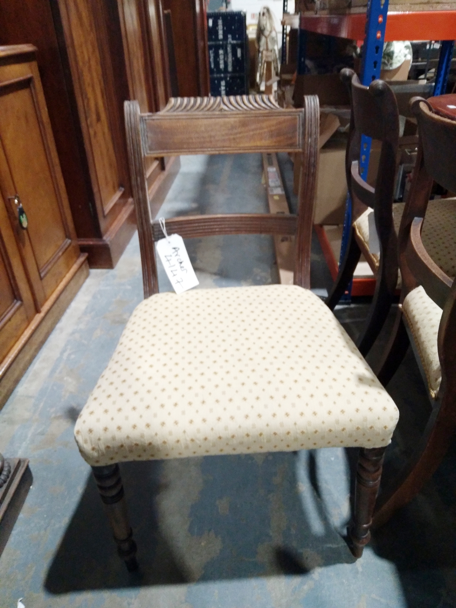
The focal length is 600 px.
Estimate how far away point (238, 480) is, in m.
1.732
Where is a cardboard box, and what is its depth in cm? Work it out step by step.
Location: (331, 183)
Edges: (327, 223), (335, 137)
Size in the image = √((335 - 327)² + (223 - 137)²) = 86 px
Actual size ≈ 34.0 cm
Depth = focal length · actual size / size in the image = 600 · 34.0 / 86 = 237.2 cm
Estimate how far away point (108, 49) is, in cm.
239.9
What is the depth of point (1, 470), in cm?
167.6
